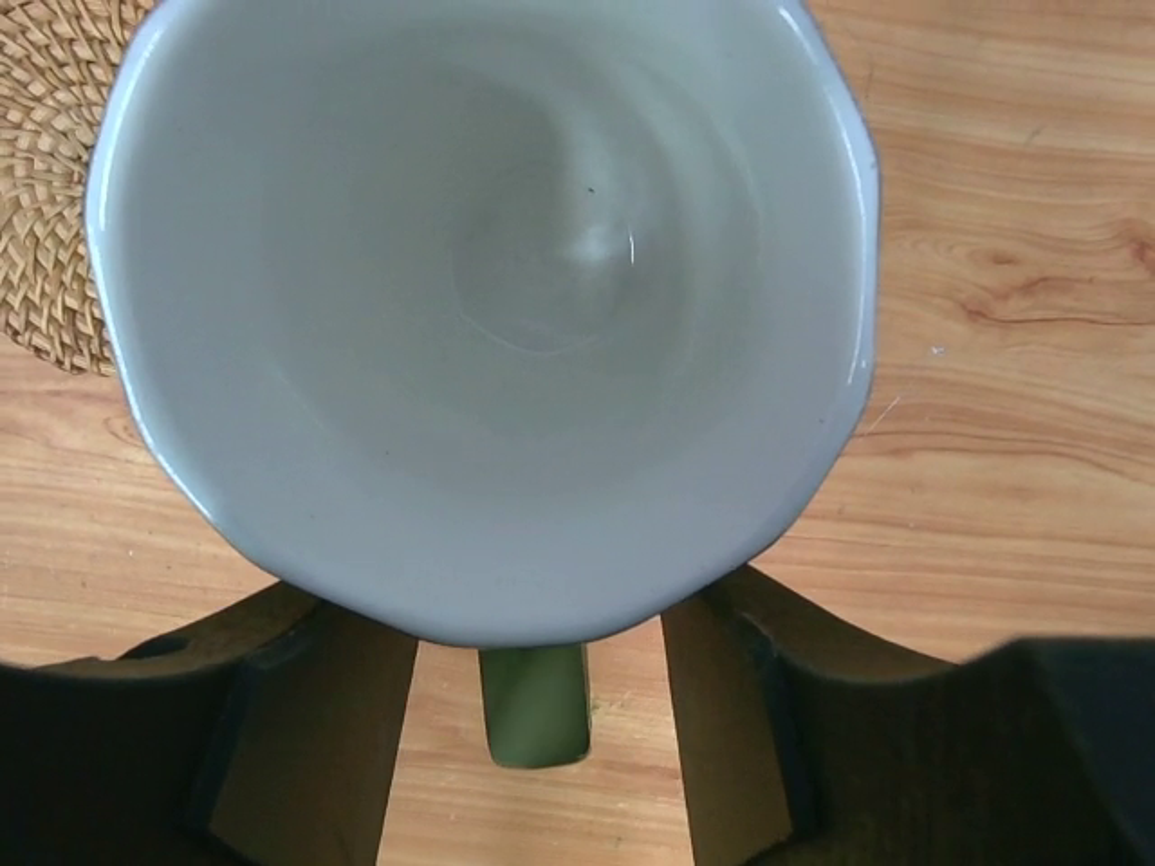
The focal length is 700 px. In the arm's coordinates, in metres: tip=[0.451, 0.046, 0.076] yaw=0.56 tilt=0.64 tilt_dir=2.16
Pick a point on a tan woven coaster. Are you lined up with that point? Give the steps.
Tan woven coaster: at (62, 46)
Going straight down, the gripper lands at: (542, 520)
Gap right in the image ~ -0.121 m
Gap up in the image ~ 0.106 m
Image right, in the arm's axes = (cos(yaw), sin(yaw)) = (cos(0.56), sin(0.56)) = (0.847, 0.531)
Image up, in the arm's axes = (-sin(yaw), cos(yaw)) = (-0.531, 0.847)
Move = gap right * image right + gap up * image up = -0.121 * (0.847, 0.531) + 0.106 * (-0.531, 0.847) = (-0.159, 0.026) m
New position = tip + move = (0.451, 0.046) + (-0.159, 0.026) = (0.292, 0.072) m
Distance to move = sqrt((-0.159)**2 + 0.026**2) = 0.161 m
Lined up (within 0.02 m)? 0.161 >= 0.02, so no
